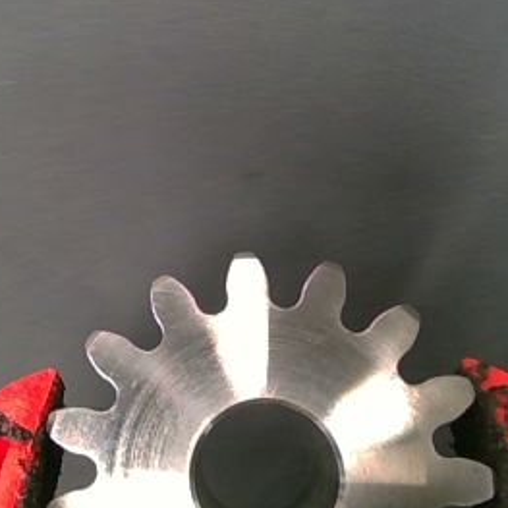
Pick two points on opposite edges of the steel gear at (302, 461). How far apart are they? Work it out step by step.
Real span ≈ 4.0 cm
Opposite edges: (91, 461), (470, 461)
Span in pixels = 470 − 91 = 379 px
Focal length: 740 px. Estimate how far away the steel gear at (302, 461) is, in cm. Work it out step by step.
Depth = focal length × real span / span in pixels = 740 × 4.0 / 379 = 7.8 cm
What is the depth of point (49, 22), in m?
0.131
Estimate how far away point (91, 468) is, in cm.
9.4
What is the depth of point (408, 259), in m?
0.143
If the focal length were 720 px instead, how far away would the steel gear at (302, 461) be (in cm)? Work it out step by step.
Depth = focal length × real span / span in pixels = 720 × 4.0 / 379 = 7.6 cm
